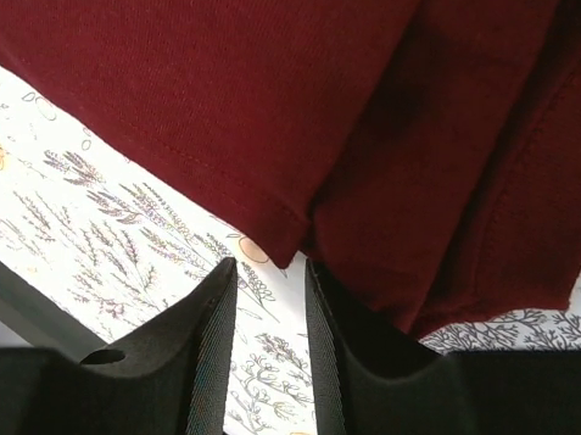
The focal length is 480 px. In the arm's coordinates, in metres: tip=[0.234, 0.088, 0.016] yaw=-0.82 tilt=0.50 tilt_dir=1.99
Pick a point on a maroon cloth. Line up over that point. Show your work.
Maroon cloth: pixel (394, 91)
Going straight down, the gripper lands at: (272, 264)
Gap right in the picture ≈ 0.029 m
Gap up in the picture ≈ 0.065 m
Picture right, in the arm's axes = (cos(yaw), sin(yaw)) = (cos(-0.82), sin(-0.82)) = (0.682, -0.731)
Picture up, in the arm's axes = (-sin(yaw), cos(yaw)) = (0.731, 0.682)
Move = gap right * picture right + gap up * picture up = 0.029 * (0.682, -0.731) + 0.065 * (0.731, 0.682) = (0.067, 0.023) m
Goal = tip + move = (0.234, 0.088) + (0.067, 0.023) = (0.301, 0.111) m
Length of the move = sqrt(0.067^2 + 0.023^2) = 0.071 m
Lined up before moving (within 0.02 m)? 0.071 >= 0.02, so no
